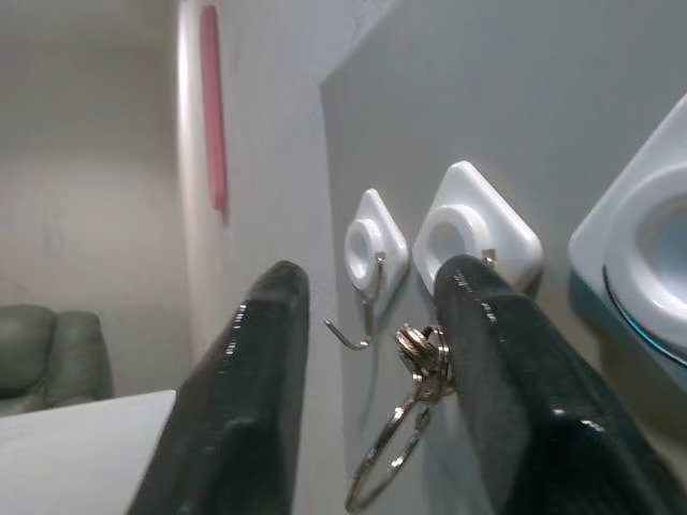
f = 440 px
The spot at pixel (x=651, y=233) is less than 4.3 cm from camera, true? True or false?

False.

Calculate the distance from the spot at pixel (x=306, y=306) to the spot at pixel (x=589, y=138). No need to be exact.

7 cm.

So how far is the spot at pixel (x=603, y=132) from the spot at pixel (x=651, y=233)? No need to be exact.

3 cm.

Say the depth of the spot at pixel (x=652, y=283). No need to be exact.

7 cm.

What's the depth to the spot at pixel (x=589, y=138)? No need to be exact.

9 cm.

How far off is the spot at pixel (x=652, y=283) from the spot at pixel (x=5, y=427)? No need to be exact.

115 cm.

